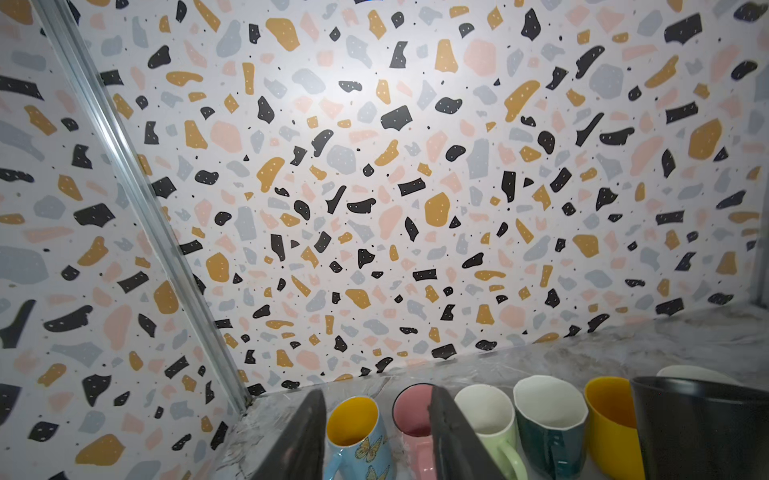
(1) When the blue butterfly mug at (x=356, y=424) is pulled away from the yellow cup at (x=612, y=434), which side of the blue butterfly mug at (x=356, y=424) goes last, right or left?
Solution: right
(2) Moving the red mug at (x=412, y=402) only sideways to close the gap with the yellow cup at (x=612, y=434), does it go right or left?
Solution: right
